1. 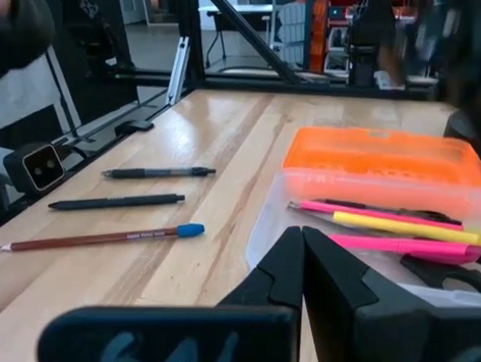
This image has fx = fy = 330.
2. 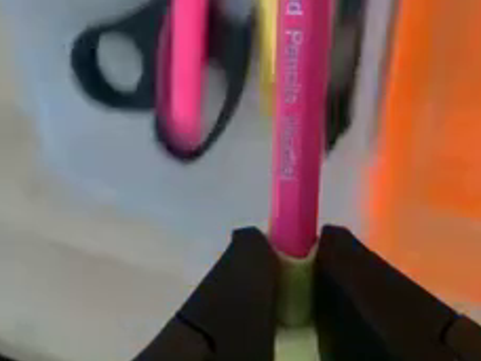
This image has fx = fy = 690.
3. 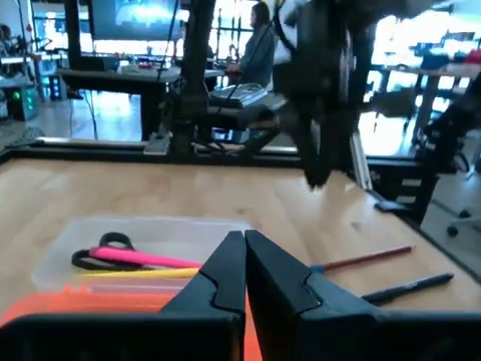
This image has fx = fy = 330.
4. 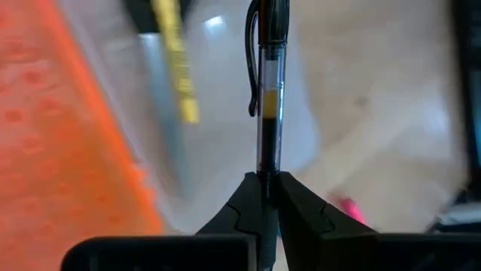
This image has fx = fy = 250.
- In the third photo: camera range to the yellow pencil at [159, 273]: 32.5 centimetres
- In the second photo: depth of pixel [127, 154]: 31.2 centimetres
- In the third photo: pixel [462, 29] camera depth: 363.3 centimetres
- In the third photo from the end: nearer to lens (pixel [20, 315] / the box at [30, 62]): the box at [30, 62]
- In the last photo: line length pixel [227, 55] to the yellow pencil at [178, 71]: 4.5 centimetres
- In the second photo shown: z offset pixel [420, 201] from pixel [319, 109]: 16.9 centimetres
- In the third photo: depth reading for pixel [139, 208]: 49.8 centimetres
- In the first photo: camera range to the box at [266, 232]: 30.2 centimetres
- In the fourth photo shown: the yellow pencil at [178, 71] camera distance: 17.0 centimetres
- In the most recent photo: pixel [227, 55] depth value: 19.5 centimetres
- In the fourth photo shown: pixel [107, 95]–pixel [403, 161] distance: 35.8 centimetres
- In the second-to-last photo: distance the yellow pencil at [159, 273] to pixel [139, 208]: 19.6 centimetres
